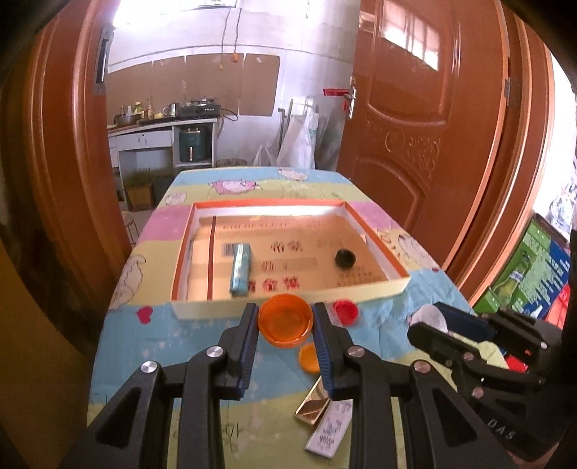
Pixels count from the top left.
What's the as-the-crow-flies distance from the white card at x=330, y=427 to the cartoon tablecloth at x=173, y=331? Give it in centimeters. 18.0
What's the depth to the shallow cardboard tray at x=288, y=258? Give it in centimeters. 31.4
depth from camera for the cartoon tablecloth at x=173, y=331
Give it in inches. 8.0
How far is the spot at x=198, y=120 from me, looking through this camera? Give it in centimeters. 129.6
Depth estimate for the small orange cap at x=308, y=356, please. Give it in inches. 7.7
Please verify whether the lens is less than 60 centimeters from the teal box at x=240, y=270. yep
